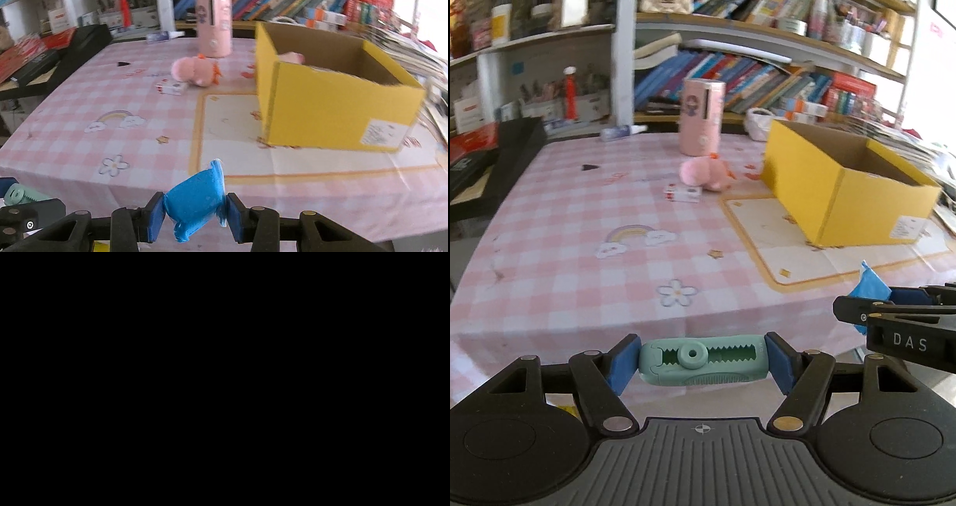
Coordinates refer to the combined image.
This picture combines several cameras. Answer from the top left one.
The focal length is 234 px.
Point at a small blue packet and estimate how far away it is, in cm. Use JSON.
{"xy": [195, 201], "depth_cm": 12.7}
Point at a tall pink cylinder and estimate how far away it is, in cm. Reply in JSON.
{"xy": [214, 24], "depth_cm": 49.3}
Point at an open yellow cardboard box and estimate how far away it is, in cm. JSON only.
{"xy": [327, 110], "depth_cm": 25.0}
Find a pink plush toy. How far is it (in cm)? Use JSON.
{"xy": [194, 71], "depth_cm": 41.0}
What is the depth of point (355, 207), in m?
0.242
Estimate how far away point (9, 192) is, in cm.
15.1
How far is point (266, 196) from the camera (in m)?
0.246
